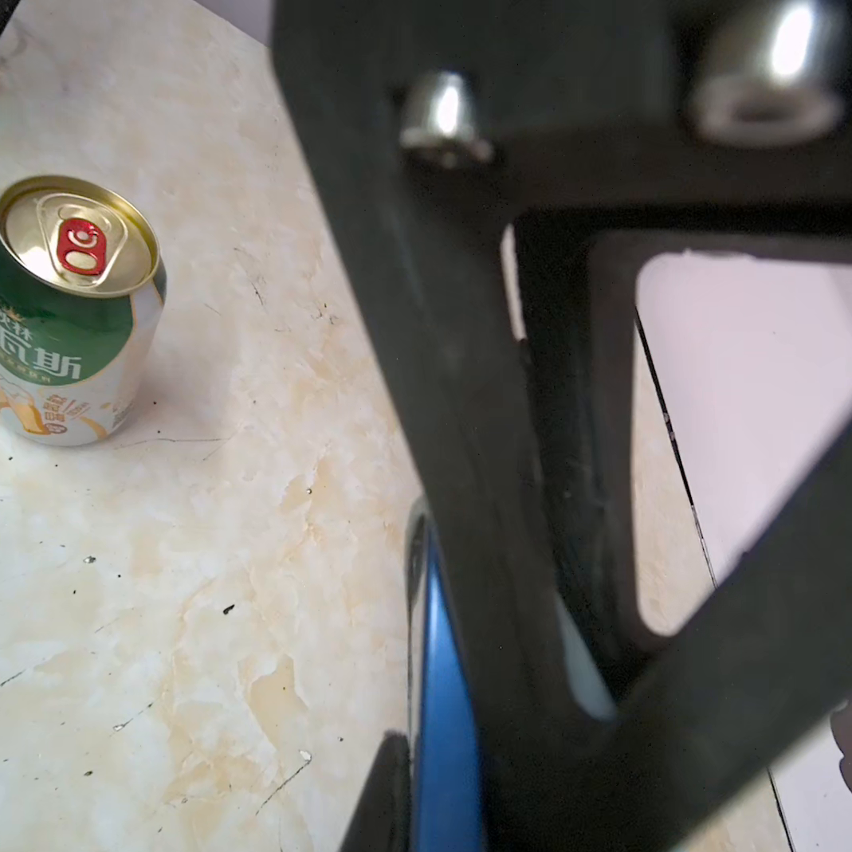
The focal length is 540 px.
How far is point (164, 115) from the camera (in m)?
0.414
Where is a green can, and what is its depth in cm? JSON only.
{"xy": [67, 250], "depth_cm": 20.5}
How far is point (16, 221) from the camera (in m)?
0.200
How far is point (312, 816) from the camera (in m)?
0.276
